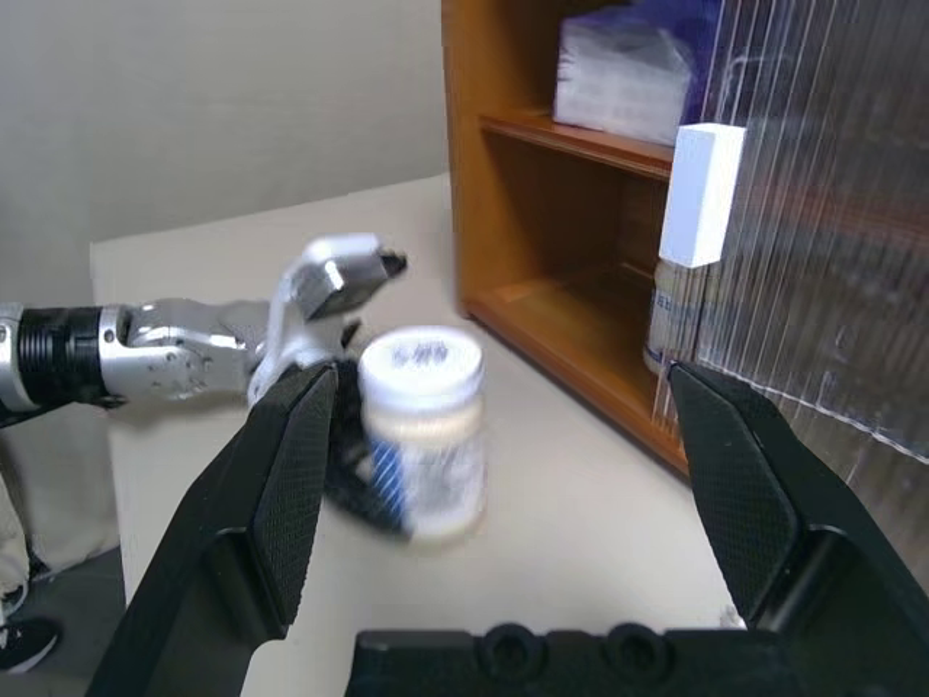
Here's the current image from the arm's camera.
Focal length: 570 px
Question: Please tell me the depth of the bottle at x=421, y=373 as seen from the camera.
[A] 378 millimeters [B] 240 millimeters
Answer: B

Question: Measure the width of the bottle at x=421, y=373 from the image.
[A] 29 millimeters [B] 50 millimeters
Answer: B

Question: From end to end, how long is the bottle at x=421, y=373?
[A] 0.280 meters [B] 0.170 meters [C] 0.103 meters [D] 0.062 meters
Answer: C

